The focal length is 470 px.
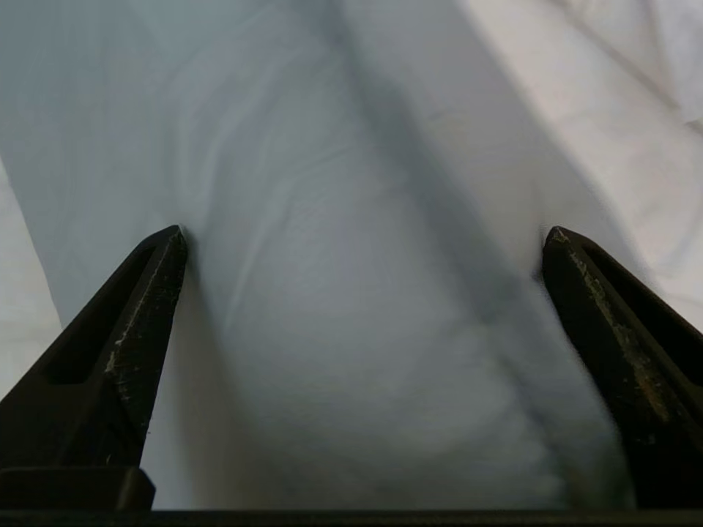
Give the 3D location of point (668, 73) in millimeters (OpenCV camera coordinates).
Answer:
(336, -202, 513)

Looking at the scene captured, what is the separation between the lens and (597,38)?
60.7cm

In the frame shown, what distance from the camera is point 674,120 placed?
60.7 centimetres

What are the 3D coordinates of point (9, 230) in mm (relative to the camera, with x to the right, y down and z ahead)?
(-261, -25, 349)

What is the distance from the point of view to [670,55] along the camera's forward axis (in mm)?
518

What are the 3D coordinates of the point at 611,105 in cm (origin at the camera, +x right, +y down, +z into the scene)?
(32.4, -19.7, 60.1)

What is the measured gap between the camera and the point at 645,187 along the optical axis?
56.3 centimetres

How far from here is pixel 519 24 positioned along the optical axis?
2.008 feet

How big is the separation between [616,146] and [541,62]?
13.8 centimetres

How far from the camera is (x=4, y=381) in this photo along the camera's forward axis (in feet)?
1.018

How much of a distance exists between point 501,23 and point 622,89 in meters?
0.177

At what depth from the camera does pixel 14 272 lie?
0.339m

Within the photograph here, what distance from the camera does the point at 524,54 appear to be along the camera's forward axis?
0.593 m

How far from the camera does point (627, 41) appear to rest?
576 mm
